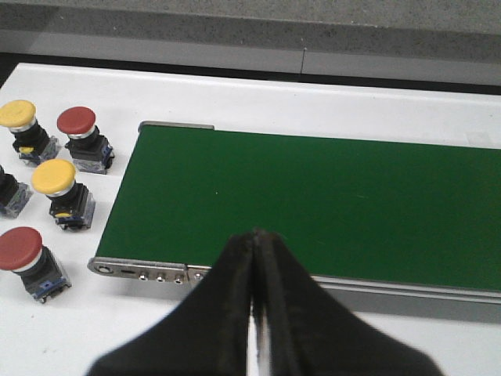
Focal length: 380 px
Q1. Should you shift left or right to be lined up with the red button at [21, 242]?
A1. Left.

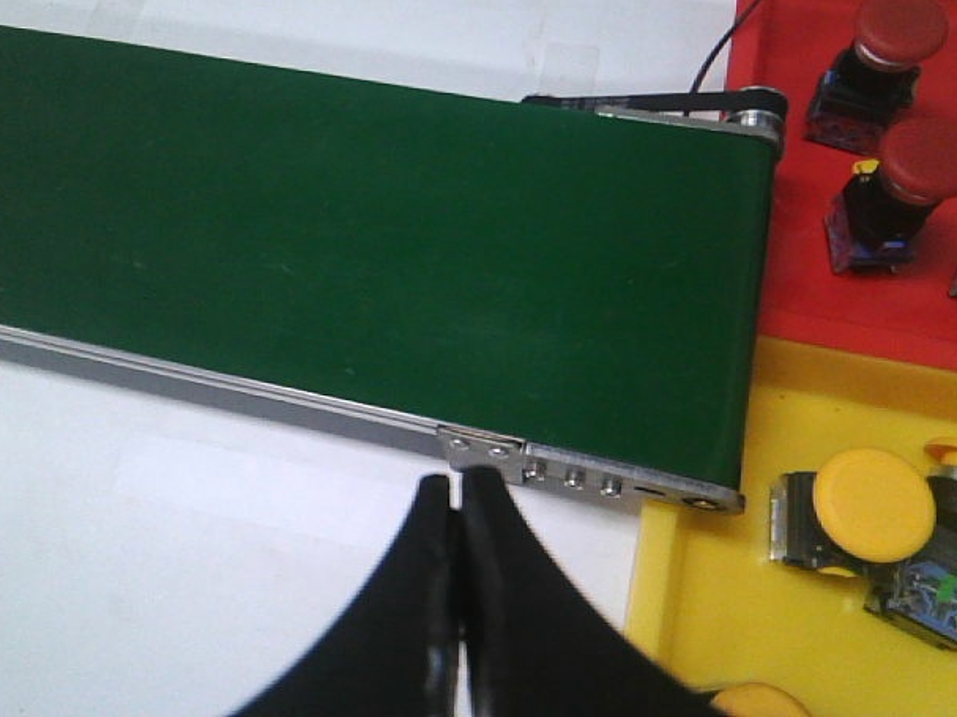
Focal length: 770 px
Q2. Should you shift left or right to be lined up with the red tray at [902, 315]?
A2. Right.

